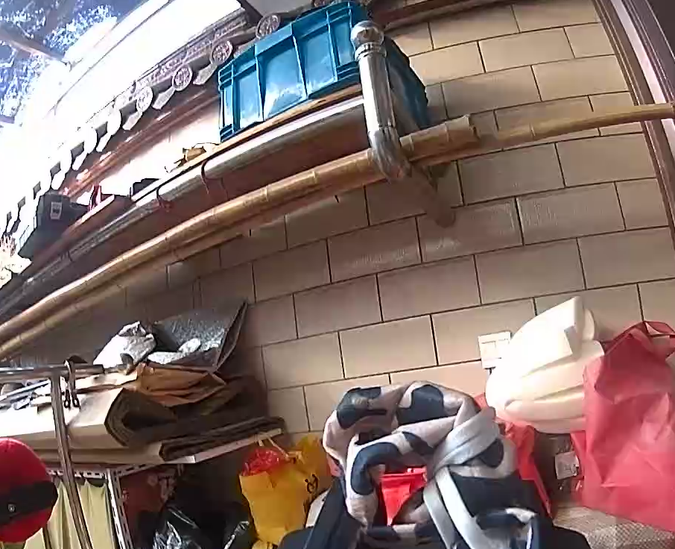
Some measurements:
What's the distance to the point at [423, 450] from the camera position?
About 10.5 cm
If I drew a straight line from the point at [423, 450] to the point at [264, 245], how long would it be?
About 139.3 cm
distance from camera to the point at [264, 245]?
About 146.9 cm
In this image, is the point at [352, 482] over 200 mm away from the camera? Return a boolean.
False
